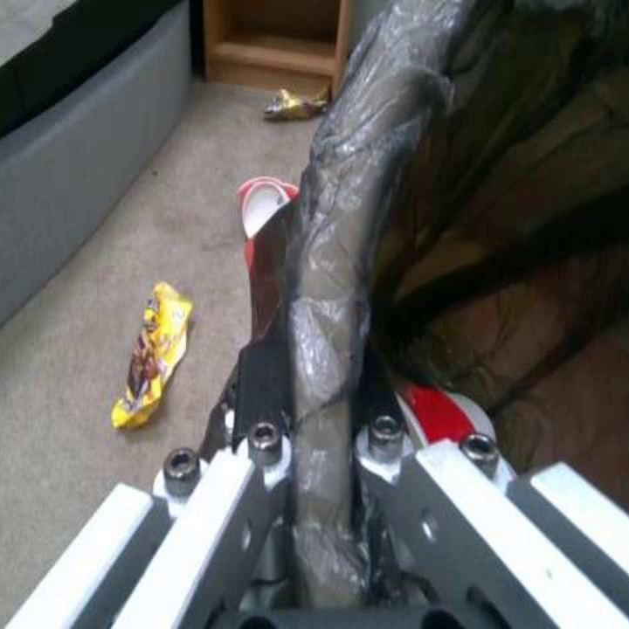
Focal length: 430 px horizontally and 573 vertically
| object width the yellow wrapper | 64 millimeters |
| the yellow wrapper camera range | 620 millimeters |
